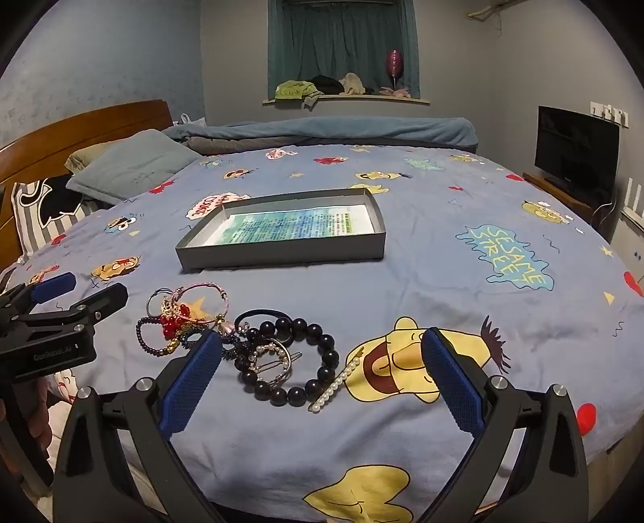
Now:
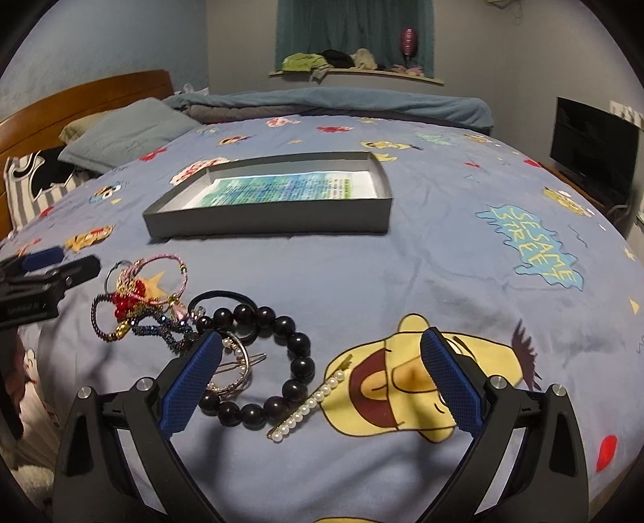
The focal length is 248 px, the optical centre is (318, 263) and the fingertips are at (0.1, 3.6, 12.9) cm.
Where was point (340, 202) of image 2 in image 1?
[344, 238]
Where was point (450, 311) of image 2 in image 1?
[432, 313]
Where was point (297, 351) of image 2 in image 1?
[325, 347]
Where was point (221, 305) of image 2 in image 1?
[265, 319]
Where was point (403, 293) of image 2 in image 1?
[396, 303]
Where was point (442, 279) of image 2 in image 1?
[426, 291]
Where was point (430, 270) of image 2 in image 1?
[416, 285]
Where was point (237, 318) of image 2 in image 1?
[278, 328]
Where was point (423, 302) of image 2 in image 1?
[411, 309]
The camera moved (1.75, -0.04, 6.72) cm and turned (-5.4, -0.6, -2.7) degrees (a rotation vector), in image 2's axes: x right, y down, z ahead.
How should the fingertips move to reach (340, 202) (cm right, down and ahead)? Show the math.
Match in image 1: (344, 238)
Lens distortion: too large to triangulate
Depth by eye ≈ 22.1 cm
Right of the camera = (x - centre x) * depth / focal length = (340 - 318) * 22.1 / 248 = 2.0 cm
Down from the camera = (y - centre y) * depth / focal length = (202 - 263) * 22.1 / 248 = -5.4 cm
Offset = (right, down, depth) - fingertips = (2.0, -5.4, 22.1) - (0.1, 3.6, 12.9) = (1.9, -9.0, 9.2) cm
Between the fingers? no
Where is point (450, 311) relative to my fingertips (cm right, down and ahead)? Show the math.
Match in image 1: (432, 313)
Lens distortion: too large to triangulate
Depth by eye ≈ 15.1 cm
Right of the camera ≈ 9.0 cm
Down from the camera ≈ 3.3 cm
Offset = (right, down, depth) - fingertips = (9.0, 3.3, 15.1) - (0.1, 3.6, 12.9) = (8.9, -0.3, 2.2) cm
Between the fingers? no
